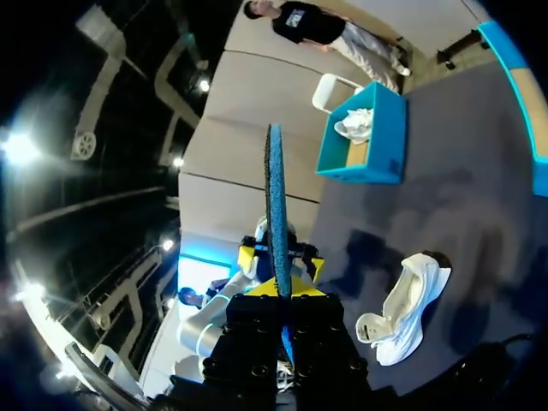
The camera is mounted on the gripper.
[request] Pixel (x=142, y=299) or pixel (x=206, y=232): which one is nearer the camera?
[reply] Pixel (x=206, y=232).
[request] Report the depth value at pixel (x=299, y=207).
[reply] Around 1.8 m.
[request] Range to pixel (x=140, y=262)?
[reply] Around 3.9 m.
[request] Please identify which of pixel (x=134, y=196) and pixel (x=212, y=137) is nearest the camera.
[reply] Pixel (x=212, y=137).
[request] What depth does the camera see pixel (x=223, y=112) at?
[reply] Around 1.7 m.
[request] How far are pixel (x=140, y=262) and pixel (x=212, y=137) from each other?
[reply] Around 4.7 m.
